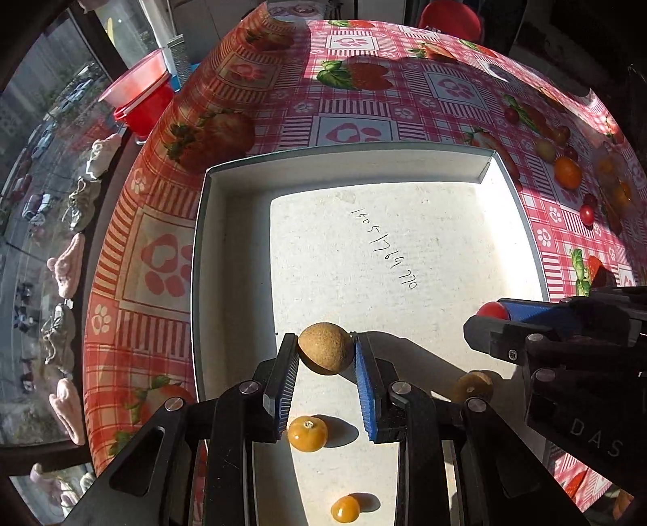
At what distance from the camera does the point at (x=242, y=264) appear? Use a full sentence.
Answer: From the lens, the point at (x=242, y=264) is about 6.2 inches away.
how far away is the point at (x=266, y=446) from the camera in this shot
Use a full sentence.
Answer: The point at (x=266, y=446) appears at a camera distance of 5.0 inches.
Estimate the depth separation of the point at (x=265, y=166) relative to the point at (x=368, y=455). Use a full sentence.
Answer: The offset in depth of the point at (x=265, y=166) relative to the point at (x=368, y=455) is 1.0 inches.
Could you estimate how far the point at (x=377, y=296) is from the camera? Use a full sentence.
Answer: The depth of the point at (x=377, y=296) is 5.8 inches.
